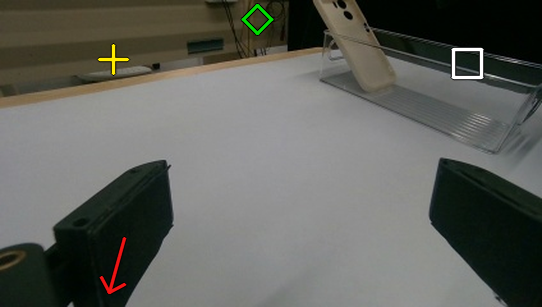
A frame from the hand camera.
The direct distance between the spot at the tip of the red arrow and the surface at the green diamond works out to 173.1 cm.
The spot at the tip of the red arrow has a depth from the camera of 6.1 cm.
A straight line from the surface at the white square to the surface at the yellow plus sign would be 137.4 cm long.
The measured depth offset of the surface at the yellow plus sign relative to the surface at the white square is 91.8 cm.
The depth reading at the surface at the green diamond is 159.5 cm.
